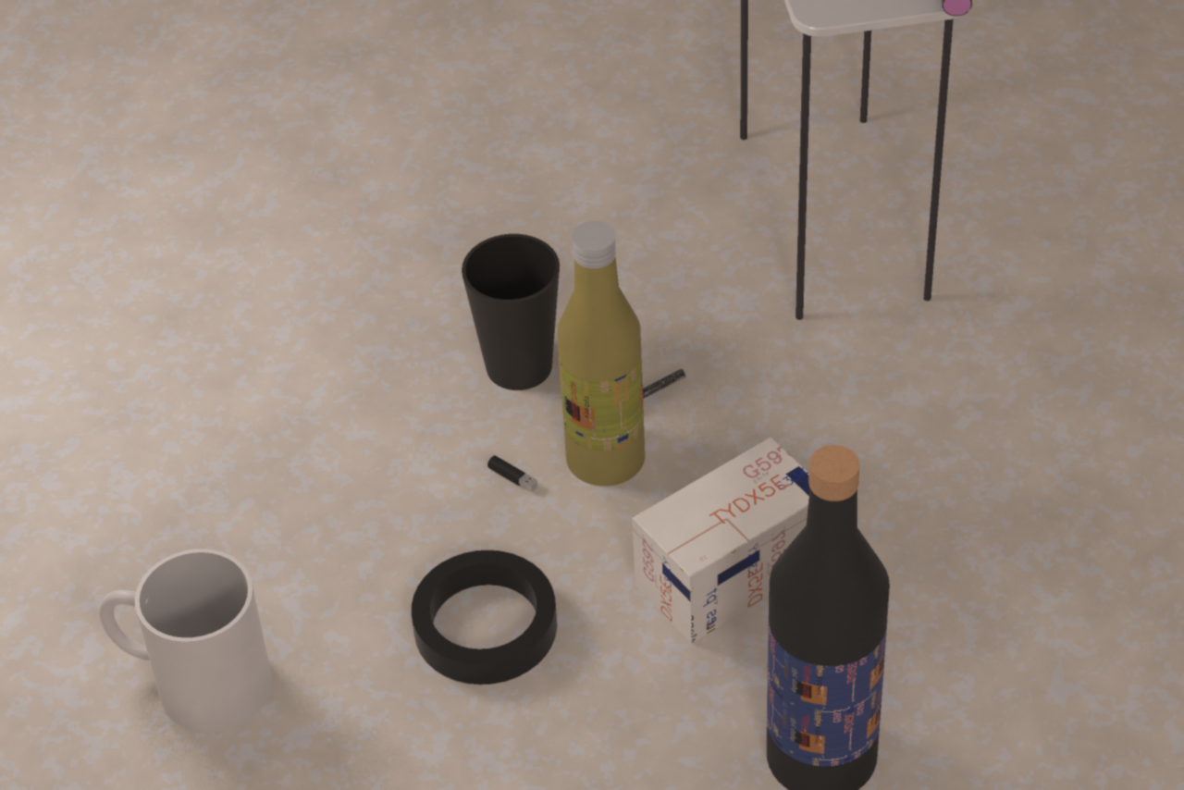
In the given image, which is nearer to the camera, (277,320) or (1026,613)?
(1026,613)

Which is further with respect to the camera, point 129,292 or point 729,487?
point 129,292

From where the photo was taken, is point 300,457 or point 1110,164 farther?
point 1110,164

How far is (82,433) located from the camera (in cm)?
201.7

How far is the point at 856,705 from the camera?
5.547 ft

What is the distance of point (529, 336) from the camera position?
6.493 feet

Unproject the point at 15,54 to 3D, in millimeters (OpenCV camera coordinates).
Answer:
(-514, -304, 2331)

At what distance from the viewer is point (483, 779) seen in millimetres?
1785

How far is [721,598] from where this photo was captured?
6.046ft

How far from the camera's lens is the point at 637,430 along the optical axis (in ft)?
6.349

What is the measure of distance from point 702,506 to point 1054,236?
45.8 centimetres

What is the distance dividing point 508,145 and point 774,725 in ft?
2.228

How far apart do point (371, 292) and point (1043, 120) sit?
1.939 feet

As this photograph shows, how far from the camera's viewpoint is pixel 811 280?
2.099 meters

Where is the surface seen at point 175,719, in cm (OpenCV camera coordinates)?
(-29.1, 22.6, 182.4)

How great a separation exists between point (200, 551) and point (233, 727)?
12.8 cm

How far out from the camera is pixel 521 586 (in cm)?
188.6
